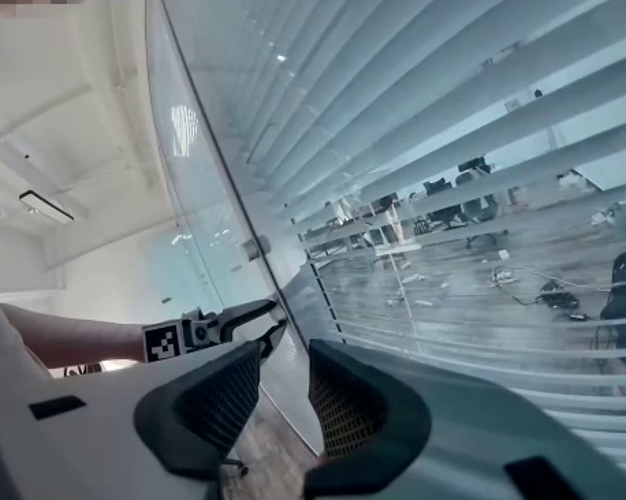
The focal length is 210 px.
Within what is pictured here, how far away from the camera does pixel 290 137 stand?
7.79 inches

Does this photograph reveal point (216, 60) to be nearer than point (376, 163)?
No

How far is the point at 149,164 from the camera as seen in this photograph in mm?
2929

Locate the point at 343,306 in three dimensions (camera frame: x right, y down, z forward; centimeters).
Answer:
(3.8, 6.9, 24.8)

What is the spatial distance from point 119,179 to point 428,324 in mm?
4600

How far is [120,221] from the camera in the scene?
10.396 ft

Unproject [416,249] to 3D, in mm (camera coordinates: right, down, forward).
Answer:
(76, 0, 146)

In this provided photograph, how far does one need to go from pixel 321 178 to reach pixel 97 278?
5.040 meters

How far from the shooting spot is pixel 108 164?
219.8cm

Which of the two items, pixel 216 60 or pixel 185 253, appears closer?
pixel 216 60

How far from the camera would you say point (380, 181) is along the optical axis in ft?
0.478

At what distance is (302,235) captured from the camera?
0.258 meters

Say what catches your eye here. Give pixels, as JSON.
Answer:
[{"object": "blinds", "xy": [495, 99]}]

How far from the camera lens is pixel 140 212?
3416 millimetres

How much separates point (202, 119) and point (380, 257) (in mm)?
330

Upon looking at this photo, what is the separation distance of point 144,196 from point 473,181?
203.39 inches

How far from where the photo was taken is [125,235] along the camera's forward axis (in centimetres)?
319.7

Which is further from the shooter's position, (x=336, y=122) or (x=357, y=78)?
(x=336, y=122)
